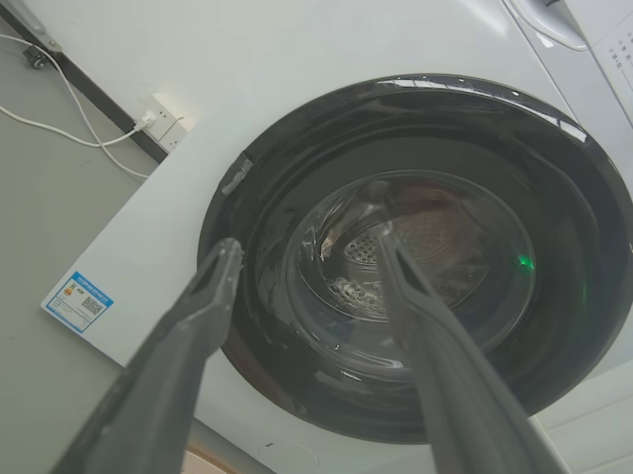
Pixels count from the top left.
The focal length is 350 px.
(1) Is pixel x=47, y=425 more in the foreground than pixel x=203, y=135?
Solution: no
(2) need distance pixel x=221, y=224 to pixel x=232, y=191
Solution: roughly 4.5cm
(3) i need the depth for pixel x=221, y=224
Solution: roughly 38.6cm
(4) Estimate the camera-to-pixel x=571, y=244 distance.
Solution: roughly 36.8cm
